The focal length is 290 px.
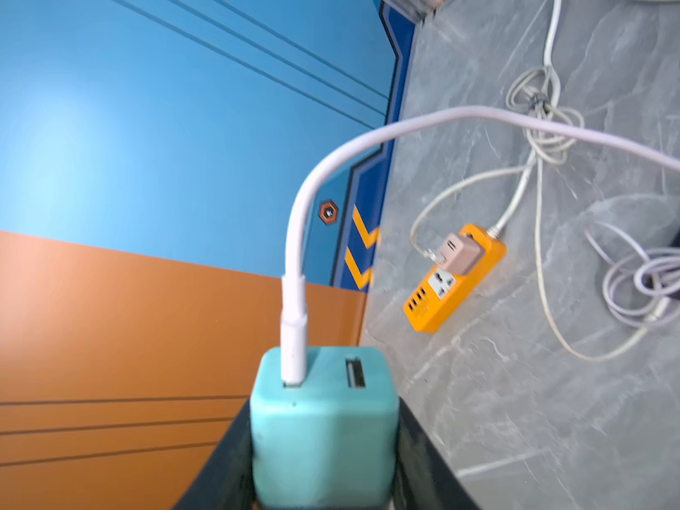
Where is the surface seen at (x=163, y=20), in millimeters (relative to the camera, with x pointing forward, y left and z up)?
(410, 266, 330)

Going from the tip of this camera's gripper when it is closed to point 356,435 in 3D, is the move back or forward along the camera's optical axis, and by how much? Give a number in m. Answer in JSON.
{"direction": "back", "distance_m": 0.020}

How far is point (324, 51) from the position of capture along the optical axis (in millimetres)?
543

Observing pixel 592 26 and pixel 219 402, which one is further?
pixel 219 402

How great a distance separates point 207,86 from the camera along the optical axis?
1.462ft

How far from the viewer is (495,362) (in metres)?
0.355

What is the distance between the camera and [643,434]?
0.814 ft

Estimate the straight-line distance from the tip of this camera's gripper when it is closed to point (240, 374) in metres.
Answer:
0.455

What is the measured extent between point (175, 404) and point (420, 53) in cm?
75.0

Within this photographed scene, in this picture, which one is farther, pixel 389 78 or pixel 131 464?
pixel 389 78

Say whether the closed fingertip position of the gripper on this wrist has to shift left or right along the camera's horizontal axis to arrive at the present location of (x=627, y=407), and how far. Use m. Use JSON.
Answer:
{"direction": "right", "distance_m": 0.249}

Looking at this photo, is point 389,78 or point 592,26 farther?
point 389,78

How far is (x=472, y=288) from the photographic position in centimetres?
39.5

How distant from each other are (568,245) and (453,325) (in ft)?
0.538

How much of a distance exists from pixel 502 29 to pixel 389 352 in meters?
0.502

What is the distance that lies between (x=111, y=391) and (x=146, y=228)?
0.227 metres

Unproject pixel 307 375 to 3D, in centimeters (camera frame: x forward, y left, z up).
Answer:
(8.2, 1.0, -3.2)

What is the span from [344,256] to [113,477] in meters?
0.491

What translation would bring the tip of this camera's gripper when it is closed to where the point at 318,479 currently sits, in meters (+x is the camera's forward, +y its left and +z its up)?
(-0.019, 0.001, -0.007)

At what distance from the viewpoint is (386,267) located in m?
0.556

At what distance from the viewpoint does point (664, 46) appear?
27.7cm

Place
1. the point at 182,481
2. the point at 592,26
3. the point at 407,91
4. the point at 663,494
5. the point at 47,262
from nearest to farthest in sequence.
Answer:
the point at 663,494 → the point at 592,26 → the point at 47,262 → the point at 182,481 → the point at 407,91

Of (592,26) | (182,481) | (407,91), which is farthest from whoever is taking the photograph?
(407,91)

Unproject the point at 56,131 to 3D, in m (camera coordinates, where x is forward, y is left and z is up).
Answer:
(0.357, 0.376, 0.153)

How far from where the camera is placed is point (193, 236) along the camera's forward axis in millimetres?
446

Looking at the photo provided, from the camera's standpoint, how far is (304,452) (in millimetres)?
76

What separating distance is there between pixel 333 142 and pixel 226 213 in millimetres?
246
